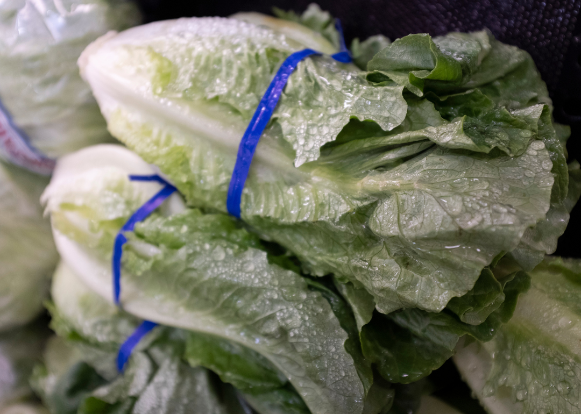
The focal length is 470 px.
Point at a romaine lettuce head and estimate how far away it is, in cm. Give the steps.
Location: (348, 145)
Opposite edges: (83, 72), (567, 215)
Apparent span = sqrt((567 - 83)**2 + (215 - 72)**2) = 505 px
Real span ~ 24.6 cm
Depth = focal length * real span / apparent span = 470 * 24.6 / 505 = 22.9 cm
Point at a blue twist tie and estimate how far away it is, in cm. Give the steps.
Location: (266, 116)
Opposite edges: (226, 206), (338, 19)
Apparent span = sqrt((338 - 226)**2 + (206 - 19)**2) = 218 px
Real span ~ 11.4 cm
Depth = focal length * real span / apparent span = 470 * 11.4 / 218 = 24.6 cm
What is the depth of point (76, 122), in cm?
33.6
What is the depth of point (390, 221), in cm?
20.3
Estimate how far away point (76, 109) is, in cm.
33.1
